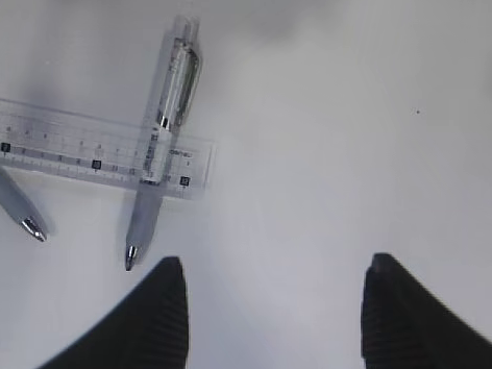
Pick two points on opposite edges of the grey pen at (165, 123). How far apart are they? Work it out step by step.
Actual span ~ 14.8 cm
Edges: (125, 265), (194, 22)
Span in the image = sqrt((194 - 125)**2 + (265 - 22)**2) = 253 px
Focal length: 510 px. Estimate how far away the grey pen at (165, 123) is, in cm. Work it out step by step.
Depth = focal length * actual span / span in the image = 510 * 14.8 / 253 = 29.8 cm
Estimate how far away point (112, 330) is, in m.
0.085
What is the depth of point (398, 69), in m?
0.309
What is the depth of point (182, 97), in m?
0.296
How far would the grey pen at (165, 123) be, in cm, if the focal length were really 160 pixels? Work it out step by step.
Depth = focal length * actual span / span in the image = 160 * 14.8 / 253 = 9.4 cm
